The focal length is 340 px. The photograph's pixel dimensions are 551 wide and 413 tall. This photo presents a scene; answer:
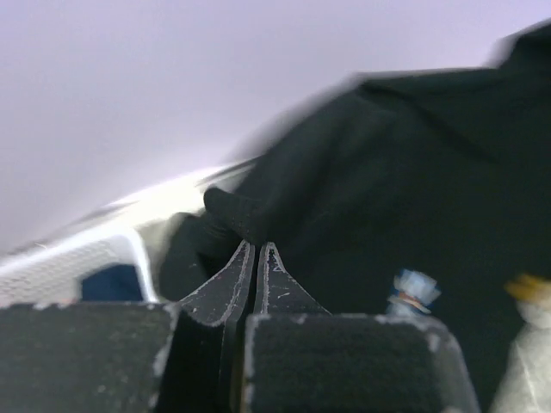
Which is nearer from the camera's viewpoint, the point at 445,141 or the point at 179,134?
the point at 445,141

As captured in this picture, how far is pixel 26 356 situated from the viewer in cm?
3.1

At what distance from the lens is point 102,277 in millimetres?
494

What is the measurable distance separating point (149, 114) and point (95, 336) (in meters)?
0.482

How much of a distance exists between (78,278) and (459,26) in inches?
28.28

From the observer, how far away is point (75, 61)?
1.197ft

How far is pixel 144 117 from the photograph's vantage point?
466 mm

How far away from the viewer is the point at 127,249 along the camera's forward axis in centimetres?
50.5

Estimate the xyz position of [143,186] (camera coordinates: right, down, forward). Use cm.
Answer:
(-23.1, -4.0, 59.4)

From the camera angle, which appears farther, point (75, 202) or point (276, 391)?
point (75, 202)

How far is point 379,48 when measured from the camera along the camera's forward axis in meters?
0.516

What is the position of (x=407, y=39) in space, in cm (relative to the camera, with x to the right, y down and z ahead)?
(20.7, -26.4, 51.9)

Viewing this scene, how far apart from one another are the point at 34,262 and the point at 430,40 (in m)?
0.692

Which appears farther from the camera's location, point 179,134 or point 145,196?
point 145,196

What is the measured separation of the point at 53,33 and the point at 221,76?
0.193 m

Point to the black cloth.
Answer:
[387, 189]

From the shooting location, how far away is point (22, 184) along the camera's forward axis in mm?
480

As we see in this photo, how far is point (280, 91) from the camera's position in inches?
20.54
